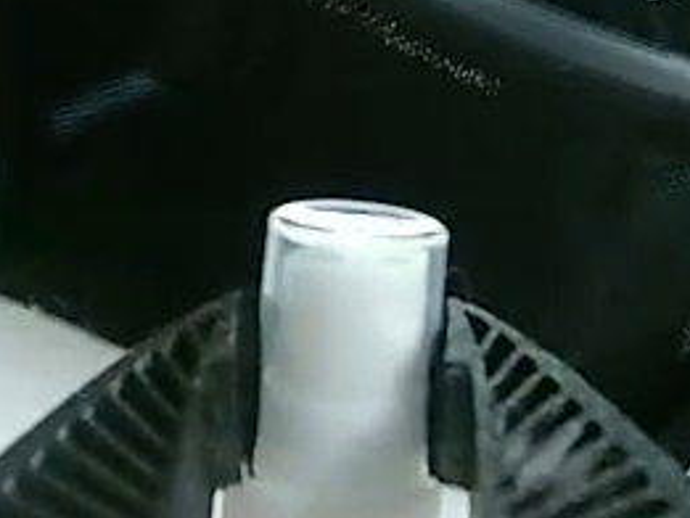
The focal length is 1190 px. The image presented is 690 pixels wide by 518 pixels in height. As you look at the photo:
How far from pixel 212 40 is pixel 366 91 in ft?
0.260

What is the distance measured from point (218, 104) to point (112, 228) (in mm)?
112

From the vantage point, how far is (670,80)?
48.7cm

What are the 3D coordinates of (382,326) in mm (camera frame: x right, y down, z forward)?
(4, 7, 130)

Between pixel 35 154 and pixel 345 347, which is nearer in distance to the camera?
pixel 345 347

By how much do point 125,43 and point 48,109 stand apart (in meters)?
0.071

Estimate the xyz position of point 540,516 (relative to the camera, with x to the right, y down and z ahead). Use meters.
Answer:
(0.016, 0.020, 0.097)

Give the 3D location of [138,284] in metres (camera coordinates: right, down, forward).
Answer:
(-0.115, 0.013, 0.674)

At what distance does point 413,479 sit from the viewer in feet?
0.449

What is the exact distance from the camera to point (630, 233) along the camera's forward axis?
0.566m

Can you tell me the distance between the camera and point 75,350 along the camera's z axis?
0.488 metres

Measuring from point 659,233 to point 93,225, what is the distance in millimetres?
307

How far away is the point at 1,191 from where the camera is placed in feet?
2.234

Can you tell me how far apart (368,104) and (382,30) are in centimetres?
4.5

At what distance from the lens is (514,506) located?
0.099 metres

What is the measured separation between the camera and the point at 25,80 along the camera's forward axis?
0.632m

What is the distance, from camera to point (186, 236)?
2.132ft

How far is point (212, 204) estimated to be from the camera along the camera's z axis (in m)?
0.634

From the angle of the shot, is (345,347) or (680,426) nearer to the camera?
(345,347)

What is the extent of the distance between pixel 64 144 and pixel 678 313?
33.3 cm

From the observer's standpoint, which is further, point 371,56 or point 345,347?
point 371,56
